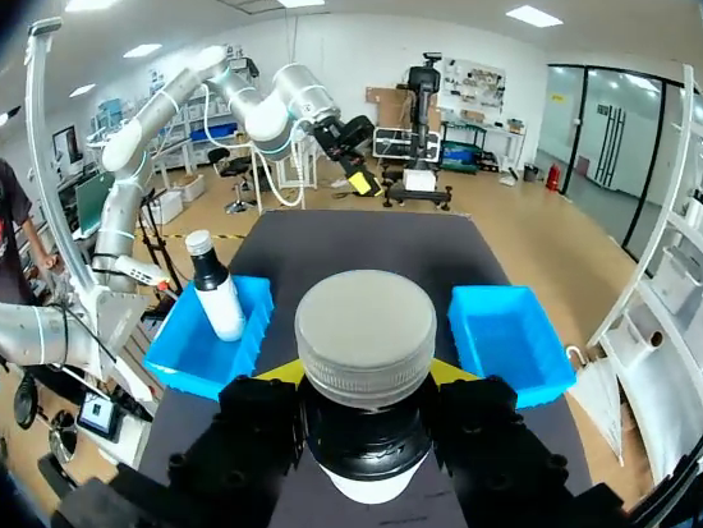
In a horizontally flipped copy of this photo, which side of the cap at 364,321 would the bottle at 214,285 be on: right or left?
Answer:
right
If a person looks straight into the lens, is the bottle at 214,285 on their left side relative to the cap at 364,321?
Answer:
no
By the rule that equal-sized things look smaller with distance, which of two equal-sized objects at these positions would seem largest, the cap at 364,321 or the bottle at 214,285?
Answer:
the cap
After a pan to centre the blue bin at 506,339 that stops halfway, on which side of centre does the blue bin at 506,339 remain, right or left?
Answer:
right
